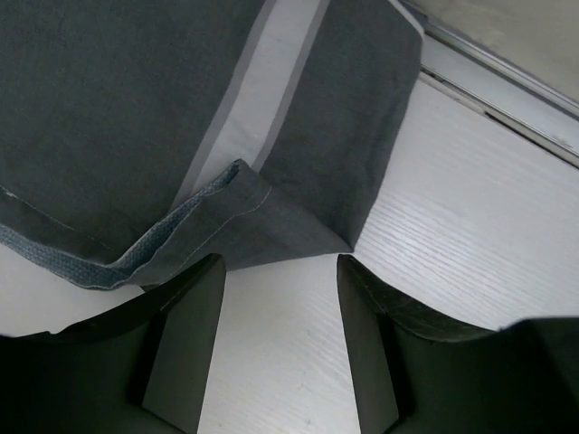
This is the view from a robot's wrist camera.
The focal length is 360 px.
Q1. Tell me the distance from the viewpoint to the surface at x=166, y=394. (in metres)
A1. The camera is 0.084 metres from the surface at x=166, y=394.

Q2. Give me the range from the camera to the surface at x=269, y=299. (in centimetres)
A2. The camera is 21.6 centimetres from the surface at x=269, y=299.

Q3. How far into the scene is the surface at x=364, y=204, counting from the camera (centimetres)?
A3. 21.3 centimetres or so.

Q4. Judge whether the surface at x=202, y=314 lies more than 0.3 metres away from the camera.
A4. No

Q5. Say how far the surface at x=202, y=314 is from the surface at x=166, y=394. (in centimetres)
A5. That's roughly 3.3 centimetres.

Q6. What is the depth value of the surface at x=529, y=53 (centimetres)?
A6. It's 21.5 centimetres away.

